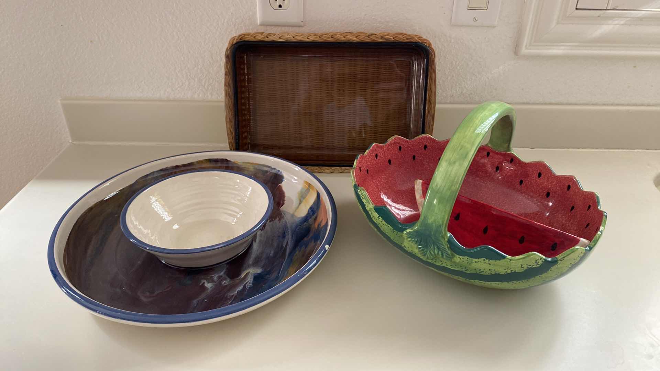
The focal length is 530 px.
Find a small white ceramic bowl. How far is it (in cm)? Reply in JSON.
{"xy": [197, 217], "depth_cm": 68.2}
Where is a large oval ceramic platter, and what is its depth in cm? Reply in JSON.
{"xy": [190, 291], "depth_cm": 58.0}
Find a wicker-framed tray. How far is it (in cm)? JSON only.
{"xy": [327, 93], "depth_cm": 77.6}
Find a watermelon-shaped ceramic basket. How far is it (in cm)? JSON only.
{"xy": [478, 204], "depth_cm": 65.2}
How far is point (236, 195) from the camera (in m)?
0.688
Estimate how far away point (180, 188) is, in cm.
68.6
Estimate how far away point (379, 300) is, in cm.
58.1
